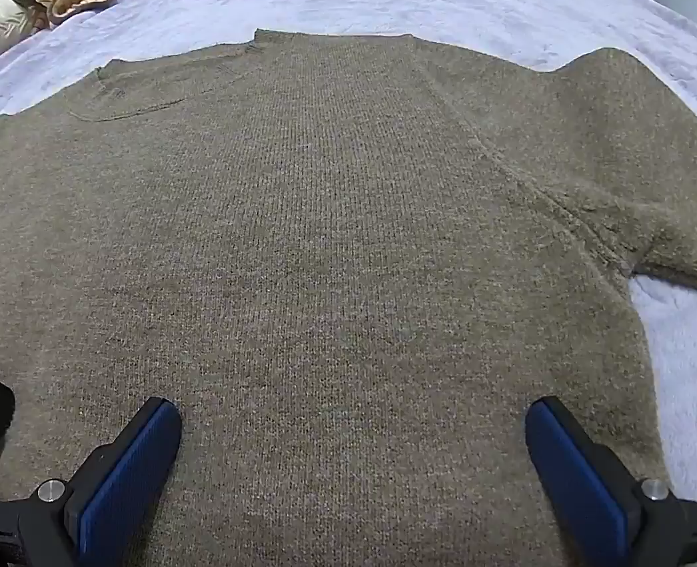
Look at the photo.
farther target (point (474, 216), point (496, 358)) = point (474, 216)
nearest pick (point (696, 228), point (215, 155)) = point (696, 228)
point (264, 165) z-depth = 15.4 cm
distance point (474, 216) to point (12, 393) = 16.7 cm
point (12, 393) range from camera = 9.9 cm
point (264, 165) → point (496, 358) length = 11.1 cm
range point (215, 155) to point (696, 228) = 19.8 cm
